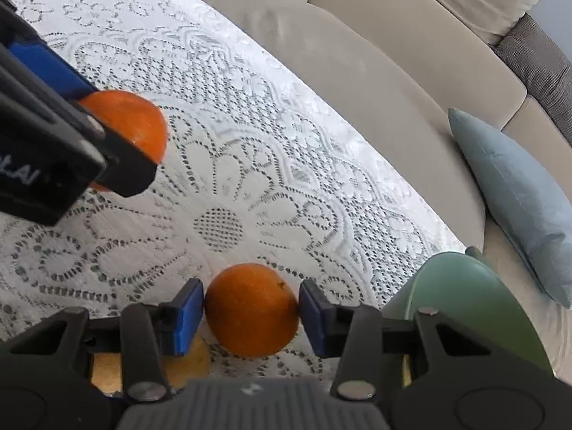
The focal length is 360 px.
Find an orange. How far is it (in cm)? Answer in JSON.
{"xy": [251, 307], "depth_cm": 13.3}
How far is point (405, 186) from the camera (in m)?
0.404
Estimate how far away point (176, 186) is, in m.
0.221
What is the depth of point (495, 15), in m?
0.857
